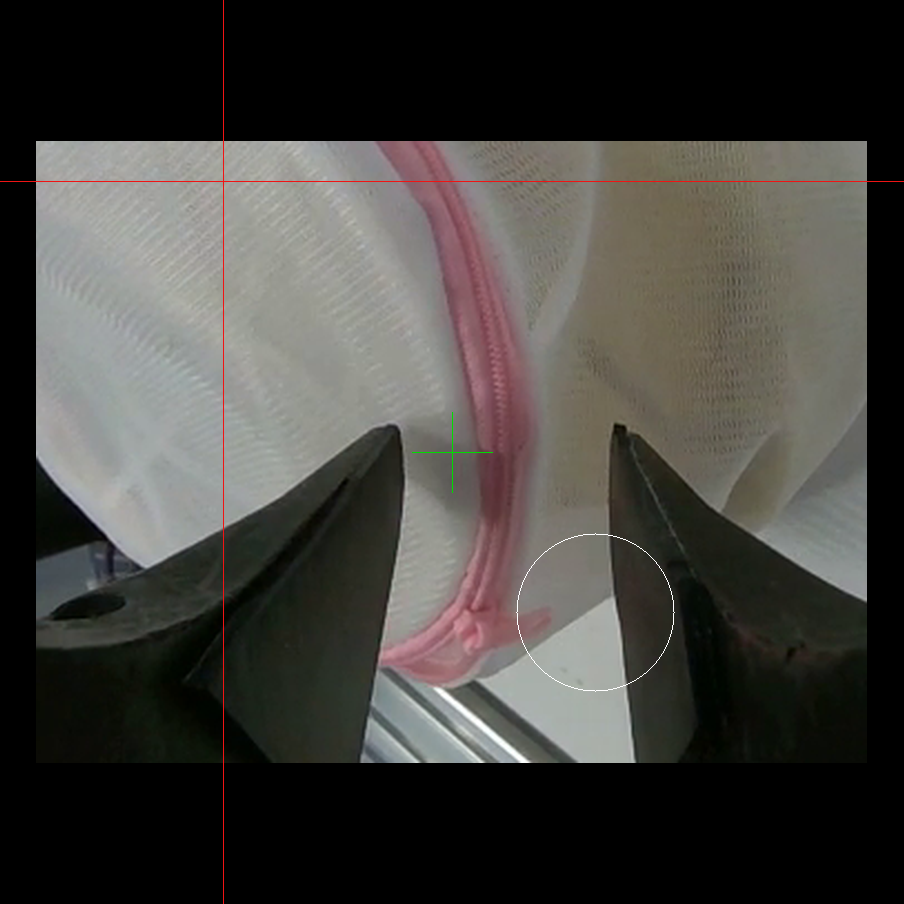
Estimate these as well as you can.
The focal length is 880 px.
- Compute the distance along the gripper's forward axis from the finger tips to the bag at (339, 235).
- 2 centimetres
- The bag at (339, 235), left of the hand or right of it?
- left
